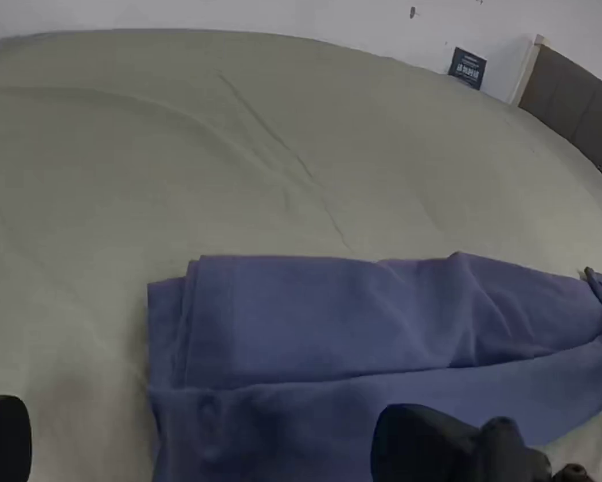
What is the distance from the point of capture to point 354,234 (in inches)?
9.98

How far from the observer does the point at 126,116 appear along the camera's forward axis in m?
0.30

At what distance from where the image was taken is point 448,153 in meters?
0.44

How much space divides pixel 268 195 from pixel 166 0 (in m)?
0.90

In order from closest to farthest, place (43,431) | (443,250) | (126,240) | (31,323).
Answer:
(43,431)
(31,323)
(126,240)
(443,250)

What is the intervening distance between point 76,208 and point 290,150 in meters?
0.20

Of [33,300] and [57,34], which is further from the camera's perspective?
[57,34]

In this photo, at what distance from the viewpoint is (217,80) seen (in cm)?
42.3

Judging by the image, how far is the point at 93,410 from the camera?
0.12 m

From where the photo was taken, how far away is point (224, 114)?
0.34 m

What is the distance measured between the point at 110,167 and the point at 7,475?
0.804 feet

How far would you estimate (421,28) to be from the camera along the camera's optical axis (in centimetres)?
96.9

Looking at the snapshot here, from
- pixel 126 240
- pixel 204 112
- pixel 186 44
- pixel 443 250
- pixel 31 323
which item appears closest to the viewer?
pixel 31 323

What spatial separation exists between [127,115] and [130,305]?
0.24 m

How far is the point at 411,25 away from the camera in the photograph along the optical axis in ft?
3.13

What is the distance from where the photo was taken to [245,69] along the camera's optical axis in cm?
49.2

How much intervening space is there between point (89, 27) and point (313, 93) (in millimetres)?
824

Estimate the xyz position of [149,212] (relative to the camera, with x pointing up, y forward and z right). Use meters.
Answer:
(0.021, 0.211, -0.106)

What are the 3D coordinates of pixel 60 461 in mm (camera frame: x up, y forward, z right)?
(-104, 96, -102)

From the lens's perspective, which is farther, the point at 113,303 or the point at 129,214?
the point at 129,214

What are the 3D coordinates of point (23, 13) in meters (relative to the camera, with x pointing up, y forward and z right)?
(0.763, 0.591, -0.795)

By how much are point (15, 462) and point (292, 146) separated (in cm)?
32.3

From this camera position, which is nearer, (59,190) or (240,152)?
(59,190)
